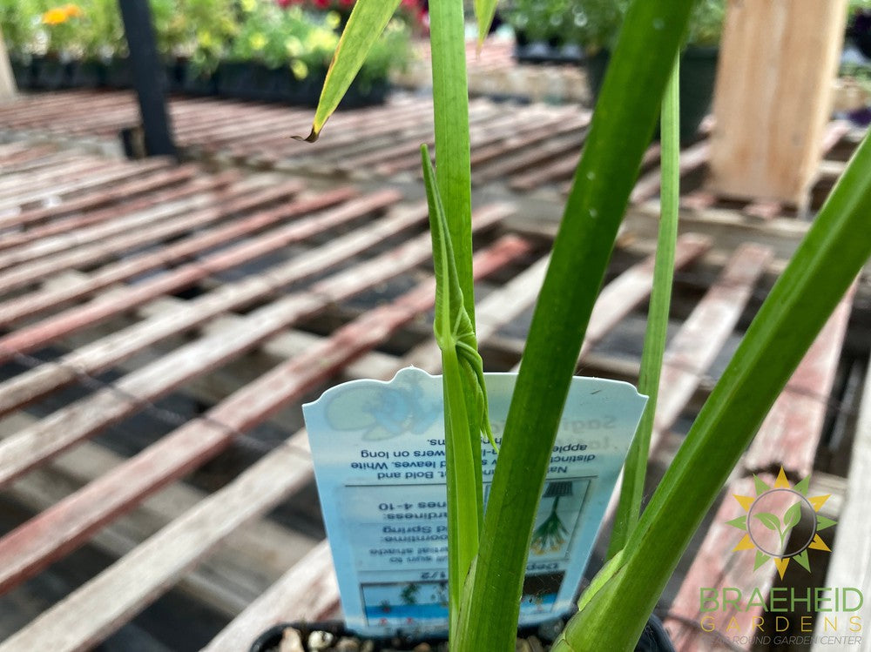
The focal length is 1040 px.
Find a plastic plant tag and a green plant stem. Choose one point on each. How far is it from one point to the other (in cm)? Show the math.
Plastic plant tag: pixel (413, 500), depth ≈ 22.2 cm
Green plant stem: pixel (653, 318), depth ≈ 20.2 cm
Difference in the image plane ≈ 6.1 cm
Depth difference = 22.2 - 20.2 = 2.0 cm
Distance = sqrt(difference in the image plane^2 + depth difference^2) = sqrt(6.1^2 + 2.0^2) = 6.4 cm
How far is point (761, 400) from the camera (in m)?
0.157
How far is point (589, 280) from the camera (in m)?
0.149
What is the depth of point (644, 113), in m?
0.141
